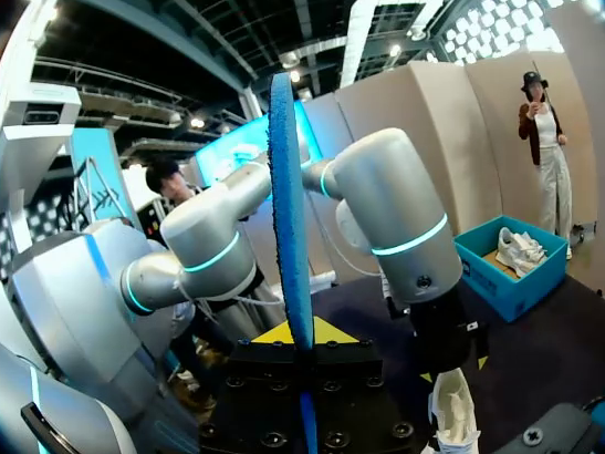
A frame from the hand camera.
- Let me check the distance from the surface at <132, 96> to the surface at <381, 63>. Reply in plain English.
- roughly 610.2 centimeters
- Let me check the distance from the surface at <163, 381> to the surface at <152, 199>. Reply in plain English.
- roughly 247.1 centimeters
- Let me check the distance from the surface at <487, 299> to the surface at <488, 260>. Reply in plain English.
- roughly 25.1 centimeters
- closer one? the surface at <381, 63> / the surface at <152, 199>
Reply in plain English.
- Going with the surface at <152, 199>.
- distance camera the surface at <163, 381>
Reply in plain English.
- 48.9 centimeters, roughly.
- From where this photo was taken, how far away is the surface at <458, 267>? Reply in plain English.
- 21.8 centimeters.
- Depth of the surface at <487, 299> from the viewer? Reply in plain English.
- I'd estimate 52.0 centimeters.
